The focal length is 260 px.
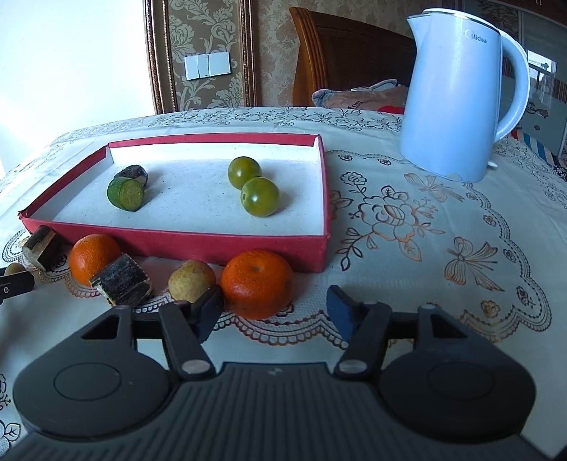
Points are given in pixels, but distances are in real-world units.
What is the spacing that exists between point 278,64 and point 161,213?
1.072 meters

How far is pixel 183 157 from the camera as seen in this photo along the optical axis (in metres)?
0.335

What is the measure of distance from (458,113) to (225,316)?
0.347 metres

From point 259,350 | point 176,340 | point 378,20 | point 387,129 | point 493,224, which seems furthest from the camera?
point 378,20

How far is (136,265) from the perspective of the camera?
152 millimetres

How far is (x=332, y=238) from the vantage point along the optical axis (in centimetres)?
21.5

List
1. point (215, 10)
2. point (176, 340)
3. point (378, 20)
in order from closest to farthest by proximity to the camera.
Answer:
point (176, 340)
point (215, 10)
point (378, 20)

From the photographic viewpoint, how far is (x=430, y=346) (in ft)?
0.198

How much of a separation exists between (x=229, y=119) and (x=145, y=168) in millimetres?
234

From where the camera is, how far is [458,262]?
0.621 ft

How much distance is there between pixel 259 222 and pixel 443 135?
0.266m

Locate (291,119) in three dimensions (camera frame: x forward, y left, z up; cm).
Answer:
(48.4, -1.7, 21.3)

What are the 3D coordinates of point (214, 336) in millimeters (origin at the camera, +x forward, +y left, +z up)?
(148, 41, -64)

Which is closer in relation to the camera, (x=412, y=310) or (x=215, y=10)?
(x=412, y=310)

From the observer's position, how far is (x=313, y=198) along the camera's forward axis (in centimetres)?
25.9

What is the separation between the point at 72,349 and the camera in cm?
5.0

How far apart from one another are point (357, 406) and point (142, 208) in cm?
26.6

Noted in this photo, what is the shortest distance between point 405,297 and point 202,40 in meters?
0.990

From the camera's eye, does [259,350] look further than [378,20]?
No

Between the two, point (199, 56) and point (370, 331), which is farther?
point (199, 56)

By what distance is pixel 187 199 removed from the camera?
0.259 meters

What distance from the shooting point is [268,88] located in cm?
106.6

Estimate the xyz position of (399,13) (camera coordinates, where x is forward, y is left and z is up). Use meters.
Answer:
(1.294, -0.845, 1.526)
